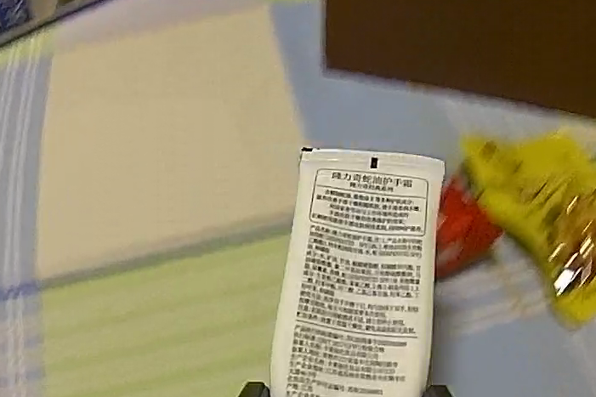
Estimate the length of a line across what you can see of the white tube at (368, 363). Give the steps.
True size ~ 4.1 cm
Edge pixels: (271, 354), (428, 370)
Apparent size = sqrt((428 - 271)**2 + (370 - 354)**2) = 158 px
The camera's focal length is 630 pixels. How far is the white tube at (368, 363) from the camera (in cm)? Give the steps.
Depth = focal length * true size / apparent size = 630 * 4.1 / 158 = 16.3 cm
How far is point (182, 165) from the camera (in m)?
0.324
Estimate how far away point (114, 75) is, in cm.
35.9
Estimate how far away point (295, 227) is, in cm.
18.3
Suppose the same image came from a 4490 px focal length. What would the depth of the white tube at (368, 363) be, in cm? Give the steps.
Depth = focal length * true size / apparent size = 4490 * 4.1 / 158 = 116.5 cm
